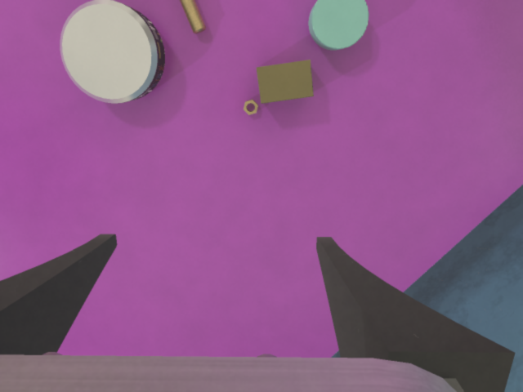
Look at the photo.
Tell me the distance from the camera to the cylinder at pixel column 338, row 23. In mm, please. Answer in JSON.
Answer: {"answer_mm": 324}
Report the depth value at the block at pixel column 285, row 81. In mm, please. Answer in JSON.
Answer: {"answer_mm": 336}
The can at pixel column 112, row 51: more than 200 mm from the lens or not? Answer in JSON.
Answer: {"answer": true}
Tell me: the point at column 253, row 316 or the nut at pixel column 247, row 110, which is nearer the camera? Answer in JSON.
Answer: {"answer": "nut at pixel column 247, row 110"}
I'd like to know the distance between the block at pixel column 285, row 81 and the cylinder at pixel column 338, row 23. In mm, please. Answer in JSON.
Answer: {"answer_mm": 65}
